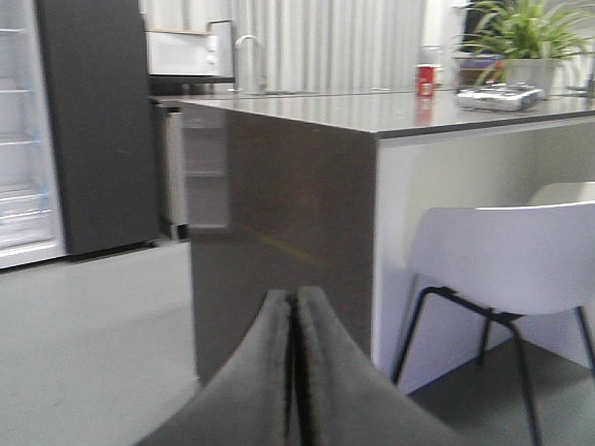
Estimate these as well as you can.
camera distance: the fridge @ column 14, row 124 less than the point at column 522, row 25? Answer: No
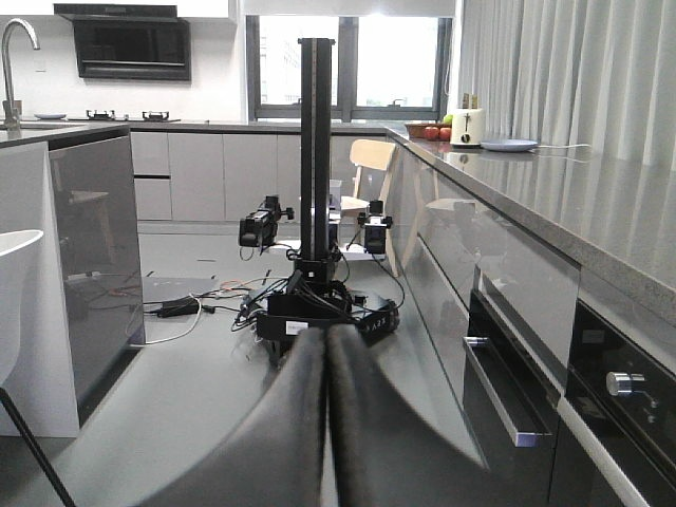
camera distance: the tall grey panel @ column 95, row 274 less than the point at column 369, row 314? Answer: Yes
